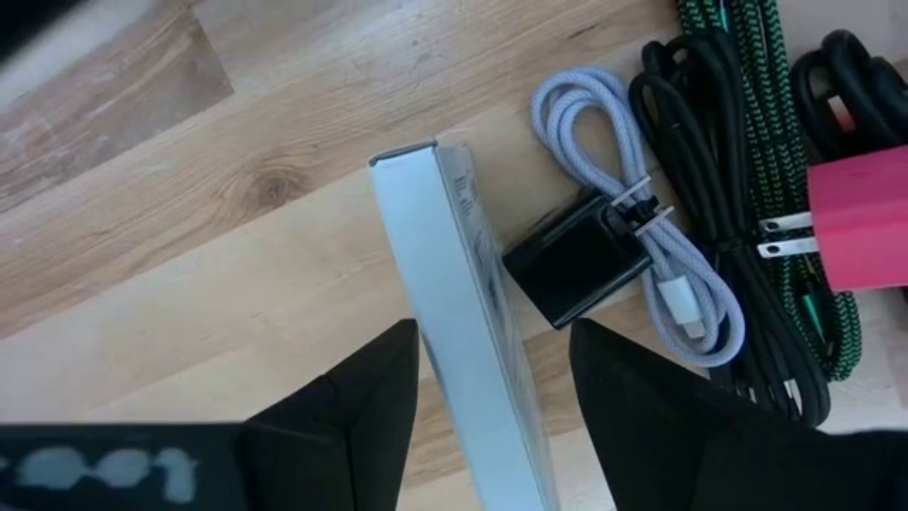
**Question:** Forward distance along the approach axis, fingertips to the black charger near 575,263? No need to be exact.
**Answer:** Approximately 4cm

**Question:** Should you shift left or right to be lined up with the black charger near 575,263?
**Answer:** Right

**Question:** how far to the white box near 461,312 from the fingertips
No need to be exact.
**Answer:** Approximately 2cm

